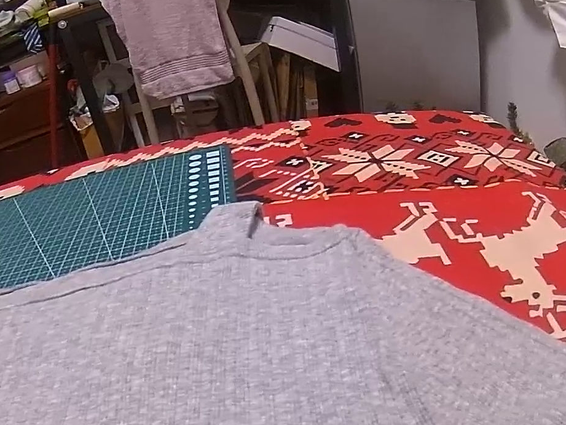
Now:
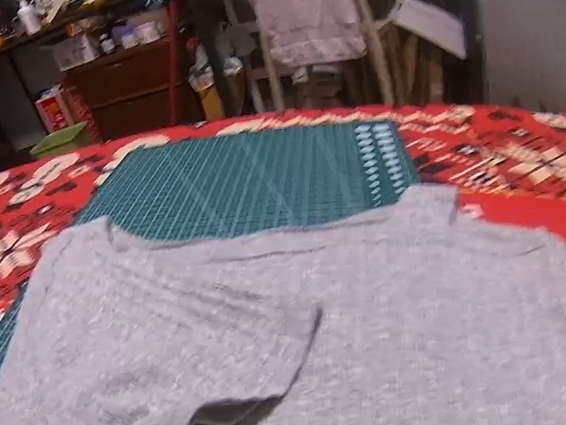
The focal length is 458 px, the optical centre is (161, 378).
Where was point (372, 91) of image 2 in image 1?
[245, 113]
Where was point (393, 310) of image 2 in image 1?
[177, 324]
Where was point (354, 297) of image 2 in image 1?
[143, 318]
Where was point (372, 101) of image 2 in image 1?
[247, 123]
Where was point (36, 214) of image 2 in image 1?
out of view
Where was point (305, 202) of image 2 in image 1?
[127, 235]
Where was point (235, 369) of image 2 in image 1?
[38, 397]
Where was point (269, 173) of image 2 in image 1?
[100, 212]
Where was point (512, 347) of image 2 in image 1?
[293, 341]
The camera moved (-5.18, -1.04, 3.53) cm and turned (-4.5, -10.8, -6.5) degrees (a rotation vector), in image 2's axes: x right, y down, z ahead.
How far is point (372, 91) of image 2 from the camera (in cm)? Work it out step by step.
Match in image 1: (245, 113)
Lens distortion: too large to triangulate
Depth by eye ≈ 117.7 cm
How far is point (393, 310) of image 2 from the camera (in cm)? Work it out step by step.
Match in image 1: (177, 324)
Lens distortion: too large to triangulate
Depth by eye ≈ 19.0 cm
